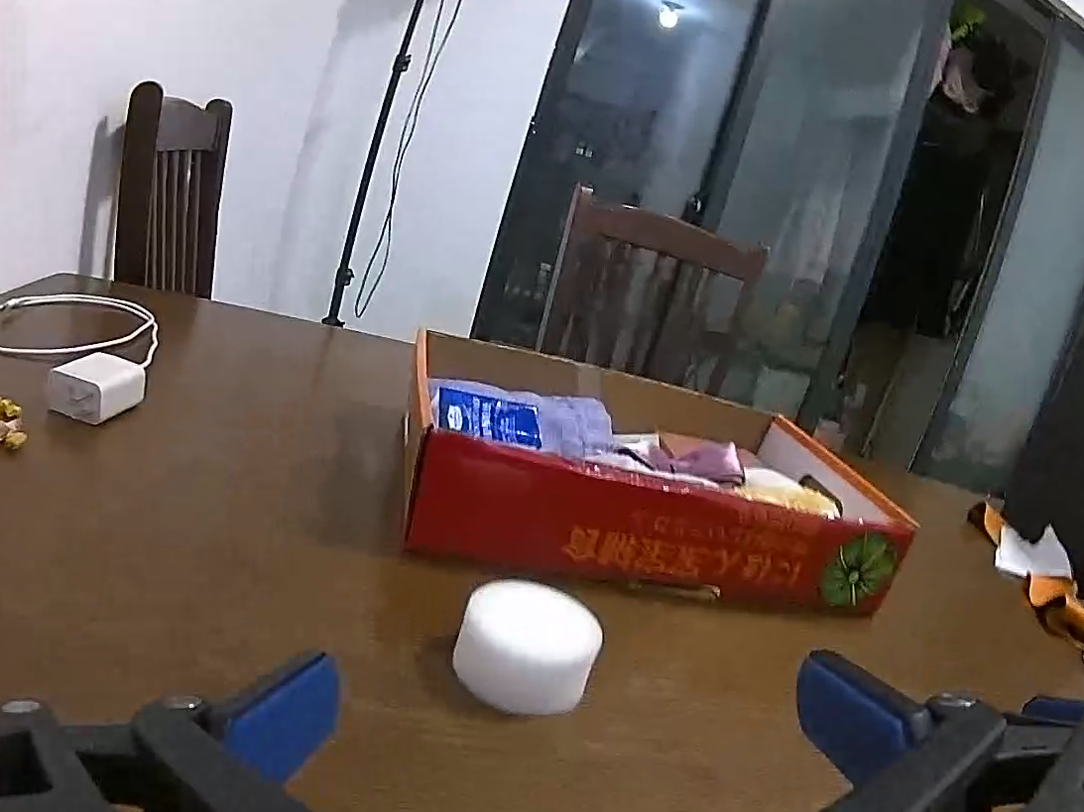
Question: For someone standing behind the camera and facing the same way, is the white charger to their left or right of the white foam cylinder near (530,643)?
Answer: left

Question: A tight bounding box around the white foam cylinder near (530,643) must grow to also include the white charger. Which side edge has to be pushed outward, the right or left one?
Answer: left

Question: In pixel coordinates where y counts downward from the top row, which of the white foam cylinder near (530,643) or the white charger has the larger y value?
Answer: the white foam cylinder

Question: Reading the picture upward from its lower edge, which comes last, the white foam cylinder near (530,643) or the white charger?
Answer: the white charger

